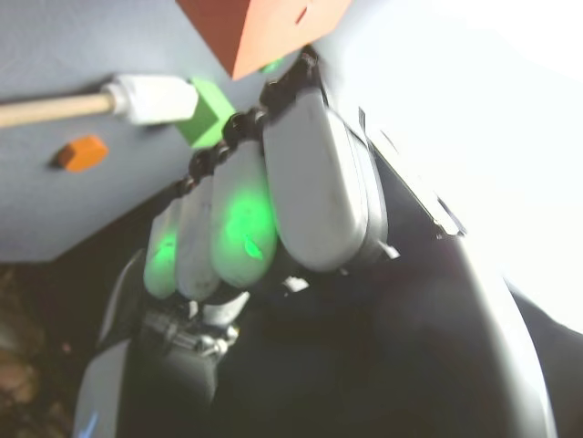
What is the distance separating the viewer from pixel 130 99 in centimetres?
28.9

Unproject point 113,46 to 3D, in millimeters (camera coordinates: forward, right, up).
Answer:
(251, -168, 159)

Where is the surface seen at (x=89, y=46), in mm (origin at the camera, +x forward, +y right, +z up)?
(235, -178, 149)

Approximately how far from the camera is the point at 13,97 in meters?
0.229

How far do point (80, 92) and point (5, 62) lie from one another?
0.076m

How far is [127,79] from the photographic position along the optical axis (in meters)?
0.291

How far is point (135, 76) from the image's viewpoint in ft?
0.981

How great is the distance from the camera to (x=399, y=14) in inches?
20.41

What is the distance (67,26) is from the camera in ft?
0.683

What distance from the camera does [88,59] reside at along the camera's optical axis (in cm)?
24.7

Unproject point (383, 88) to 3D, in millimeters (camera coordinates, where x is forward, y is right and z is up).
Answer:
(611, 147, 295)

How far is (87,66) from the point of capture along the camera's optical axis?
25.2 centimetres

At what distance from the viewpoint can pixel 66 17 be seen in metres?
0.201

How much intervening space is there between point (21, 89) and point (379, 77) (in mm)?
558
